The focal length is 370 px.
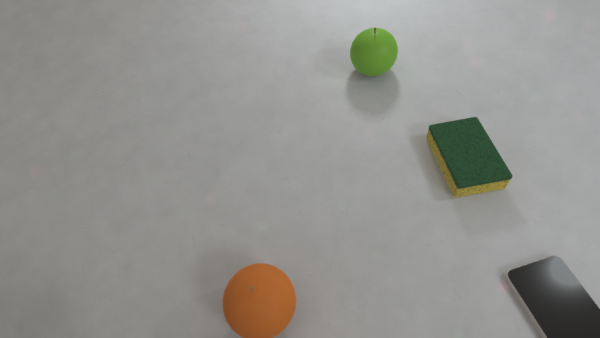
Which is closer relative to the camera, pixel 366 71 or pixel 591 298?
pixel 591 298

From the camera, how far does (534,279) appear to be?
424 mm

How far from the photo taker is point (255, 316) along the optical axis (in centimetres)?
37.4

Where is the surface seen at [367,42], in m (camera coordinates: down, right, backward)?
(-0.210, 0.113, -0.612)

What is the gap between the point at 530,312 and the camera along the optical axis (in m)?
0.405

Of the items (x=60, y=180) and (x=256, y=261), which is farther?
(x=60, y=180)

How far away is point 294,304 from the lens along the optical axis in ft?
1.330

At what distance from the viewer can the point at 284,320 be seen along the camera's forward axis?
387 millimetres

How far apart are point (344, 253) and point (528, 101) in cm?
39.8

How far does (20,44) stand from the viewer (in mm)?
860

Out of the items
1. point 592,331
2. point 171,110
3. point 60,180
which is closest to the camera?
point 592,331

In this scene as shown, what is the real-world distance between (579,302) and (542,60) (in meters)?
0.431

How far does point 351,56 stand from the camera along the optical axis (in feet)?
2.105

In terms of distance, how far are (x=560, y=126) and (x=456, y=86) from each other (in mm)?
165

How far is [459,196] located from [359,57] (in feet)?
0.925

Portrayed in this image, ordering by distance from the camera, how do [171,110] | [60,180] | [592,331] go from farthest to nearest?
[171,110], [60,180], [592,331]

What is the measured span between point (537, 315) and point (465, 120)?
27.4 centimetres

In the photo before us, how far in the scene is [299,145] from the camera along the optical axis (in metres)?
0.591

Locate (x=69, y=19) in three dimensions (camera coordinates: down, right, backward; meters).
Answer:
(-0.369, -0.568, -0.906)

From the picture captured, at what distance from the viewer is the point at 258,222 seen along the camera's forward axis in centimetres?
51.6

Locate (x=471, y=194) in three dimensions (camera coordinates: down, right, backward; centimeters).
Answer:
(3.4, 23.5, -50.3)

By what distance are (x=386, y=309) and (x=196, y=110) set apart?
45.9cm

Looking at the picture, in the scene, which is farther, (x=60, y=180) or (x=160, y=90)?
(x=160, y=90)
